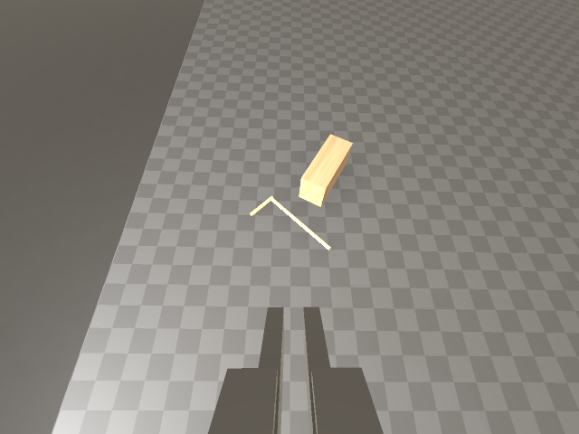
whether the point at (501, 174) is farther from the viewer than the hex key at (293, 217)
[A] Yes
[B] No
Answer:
A
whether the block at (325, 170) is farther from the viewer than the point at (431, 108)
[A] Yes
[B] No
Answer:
B
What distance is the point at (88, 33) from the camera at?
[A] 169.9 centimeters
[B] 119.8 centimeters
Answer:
A
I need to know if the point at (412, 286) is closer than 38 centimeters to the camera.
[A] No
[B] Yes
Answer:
B
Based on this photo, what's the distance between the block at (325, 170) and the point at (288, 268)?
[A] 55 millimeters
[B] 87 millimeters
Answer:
B
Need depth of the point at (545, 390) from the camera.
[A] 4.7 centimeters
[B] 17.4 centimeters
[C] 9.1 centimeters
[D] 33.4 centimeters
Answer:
B
